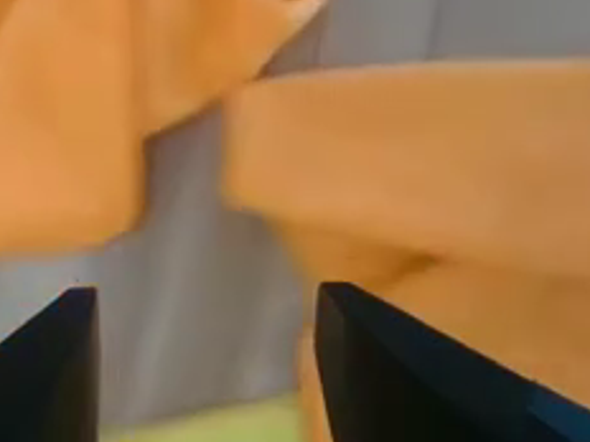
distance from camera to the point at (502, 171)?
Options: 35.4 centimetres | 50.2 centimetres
35.4 centimetres
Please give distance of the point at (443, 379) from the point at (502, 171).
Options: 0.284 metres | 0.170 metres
0.284 metres
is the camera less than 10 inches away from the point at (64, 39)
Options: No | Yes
No
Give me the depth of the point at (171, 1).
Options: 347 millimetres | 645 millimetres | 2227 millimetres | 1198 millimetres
347 millimetres
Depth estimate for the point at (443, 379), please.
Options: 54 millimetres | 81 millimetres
81 millimetres
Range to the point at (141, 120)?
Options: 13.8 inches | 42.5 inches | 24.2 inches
13.8 inches
